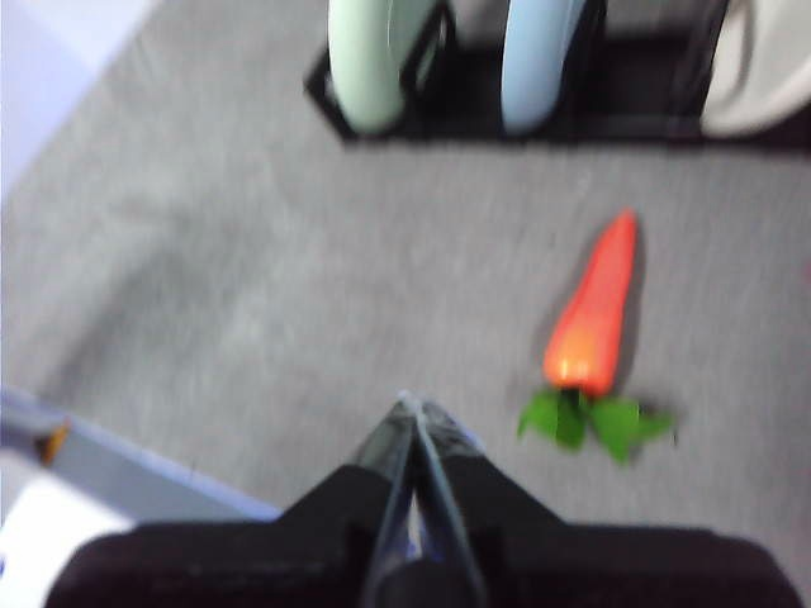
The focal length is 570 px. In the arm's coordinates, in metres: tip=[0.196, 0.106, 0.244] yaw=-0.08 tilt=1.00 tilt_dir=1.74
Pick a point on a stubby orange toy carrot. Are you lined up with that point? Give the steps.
Stubby orange toy carrot: at (581, 357)
Going straight down, the gripper lands at: (559, 568)
Gap right in the picture ~ 0.033 m
Gap up in the picture ~ 0.106 m
Picture right, in the arm's axes = (cos(yaw), sin(yaw)) = (cos(-0.08), sin(-0.08)) = (0.997, -0.080)
Picture up, in the arm's axes = (-sin(yaw), cos(yaw)) = (0.080, 0.997)
Move = gap right * picture right + gap up * picture up = 0.033 * (0.997, -0.080) + 0.106 * (0.080, 0.997) = (0.041, 0.103) m
Goal = tip + move = (0.196, 0.106) + (0.041, 0.103) = (0.237, 0.209) m
Distance to move = sqrt(0.041**2 + 0.103**2) = 0.111 m
Lined up (within 0.02 m)? 0.111 >= 0.02, so no
